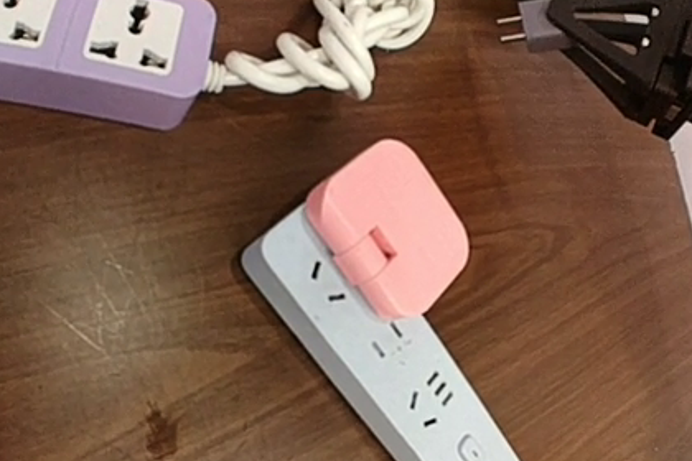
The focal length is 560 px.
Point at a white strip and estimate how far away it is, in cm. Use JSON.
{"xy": [416, 415], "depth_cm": 23.4}
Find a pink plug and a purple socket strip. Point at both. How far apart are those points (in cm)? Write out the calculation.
Pink plug: pixel (386, 226), depth ~ 21.4 cm
Purple socket strip: pixel (22, 27), depth ~ 15.4 cm
Difference in the image plane ~ 14.7 cm
Depth difference = 21.4 - 15.4 = 6.0 cm
Total distance = sqrt(difference in the image plane**2 + depth difference**2) = sqrt(14.7**2 + 6.0**2) = 15.9 cm
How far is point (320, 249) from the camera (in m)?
0.215
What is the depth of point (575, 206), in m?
0.367
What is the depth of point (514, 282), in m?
0.319
